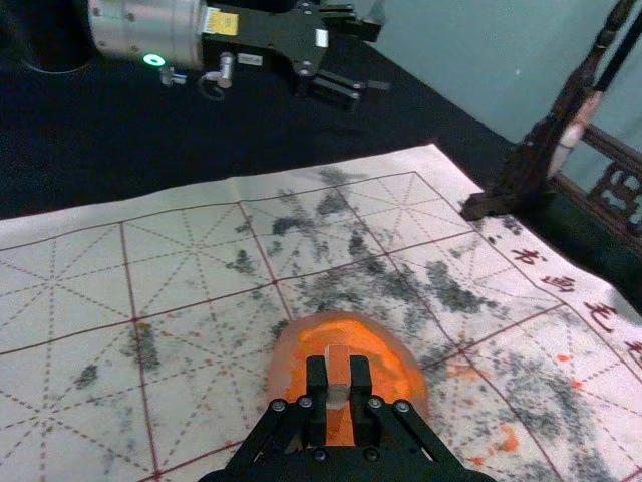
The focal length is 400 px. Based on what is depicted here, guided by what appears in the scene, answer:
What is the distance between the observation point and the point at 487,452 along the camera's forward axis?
216 mm

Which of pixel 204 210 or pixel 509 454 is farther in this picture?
pixel 204 210

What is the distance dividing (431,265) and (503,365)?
9.5 centimetres

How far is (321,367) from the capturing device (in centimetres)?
14.9

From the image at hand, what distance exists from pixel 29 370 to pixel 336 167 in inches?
12.06

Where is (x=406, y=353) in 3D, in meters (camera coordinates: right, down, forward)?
(0.054, 0.068, 0.239)

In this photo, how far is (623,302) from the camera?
0.986 feet

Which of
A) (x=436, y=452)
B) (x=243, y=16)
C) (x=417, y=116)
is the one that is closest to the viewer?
(x=436, y=452)

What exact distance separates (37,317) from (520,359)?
31.7 cm

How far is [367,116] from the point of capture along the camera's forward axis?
0.504 metres

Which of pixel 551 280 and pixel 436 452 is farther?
pixel 551 280

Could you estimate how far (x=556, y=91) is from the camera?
1.419 ft

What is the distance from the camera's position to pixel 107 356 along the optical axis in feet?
0.784

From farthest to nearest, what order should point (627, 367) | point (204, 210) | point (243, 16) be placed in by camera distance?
1. point (204, 210)
2. point (243, 16)
3. point (627, 367)

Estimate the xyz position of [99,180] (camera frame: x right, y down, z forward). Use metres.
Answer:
(-0.200, -0.055, 0.358)

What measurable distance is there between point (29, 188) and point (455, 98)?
20.64 inches

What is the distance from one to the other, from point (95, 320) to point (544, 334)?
30.4 cm

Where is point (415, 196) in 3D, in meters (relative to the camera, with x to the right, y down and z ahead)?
(0.097, -0.044, 0.392)

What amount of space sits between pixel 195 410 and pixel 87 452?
0.055 m

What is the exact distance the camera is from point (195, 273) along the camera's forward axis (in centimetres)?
29.2

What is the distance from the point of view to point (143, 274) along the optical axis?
287 mm

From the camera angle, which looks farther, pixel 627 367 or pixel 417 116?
pixel 417 116

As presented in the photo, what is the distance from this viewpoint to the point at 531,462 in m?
0.215
